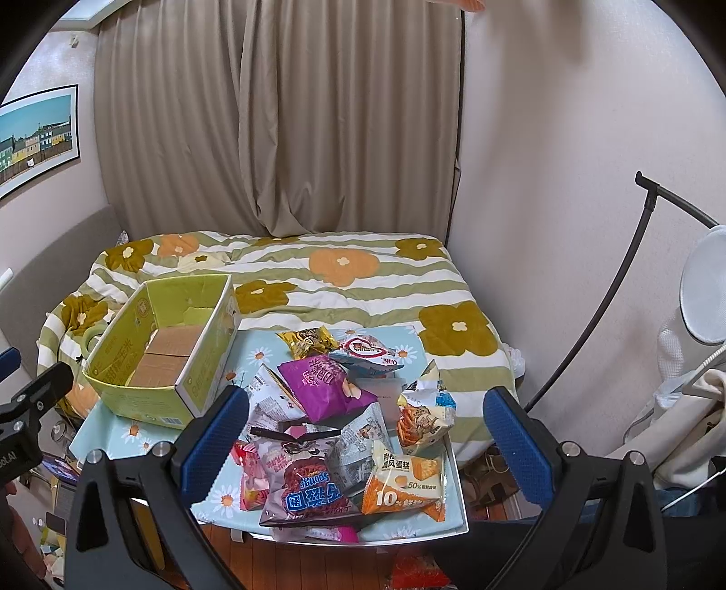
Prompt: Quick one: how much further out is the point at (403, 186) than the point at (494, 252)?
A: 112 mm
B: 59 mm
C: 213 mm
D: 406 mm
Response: D

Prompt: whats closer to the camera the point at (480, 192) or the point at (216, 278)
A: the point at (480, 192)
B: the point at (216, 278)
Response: B

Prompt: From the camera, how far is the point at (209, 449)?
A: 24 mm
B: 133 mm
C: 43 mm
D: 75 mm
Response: D

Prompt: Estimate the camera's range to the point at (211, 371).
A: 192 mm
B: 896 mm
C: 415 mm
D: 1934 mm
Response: C

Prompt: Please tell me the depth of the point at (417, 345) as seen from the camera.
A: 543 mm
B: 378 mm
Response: A

